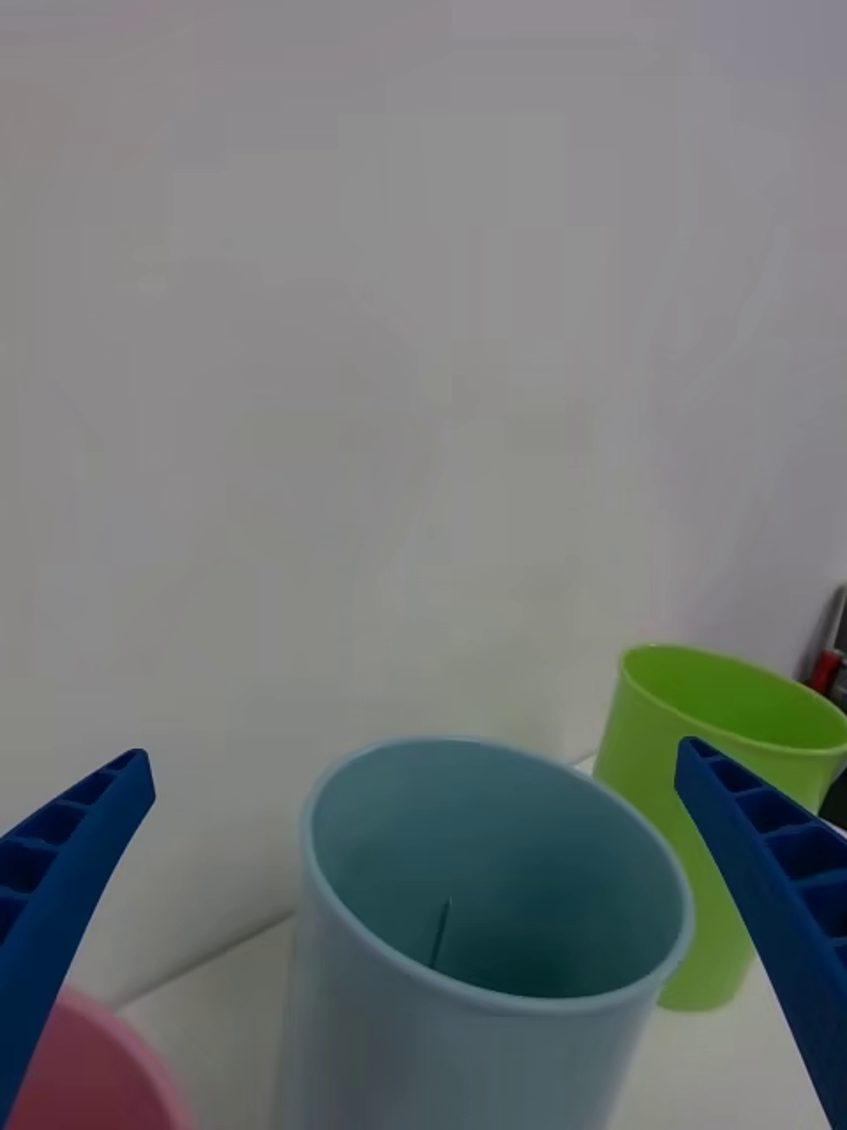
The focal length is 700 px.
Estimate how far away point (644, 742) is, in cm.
47.9
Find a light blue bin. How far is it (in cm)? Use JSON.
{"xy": [486, 934], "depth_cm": 38.7}
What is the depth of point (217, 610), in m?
0.385
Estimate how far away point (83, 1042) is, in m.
0.191
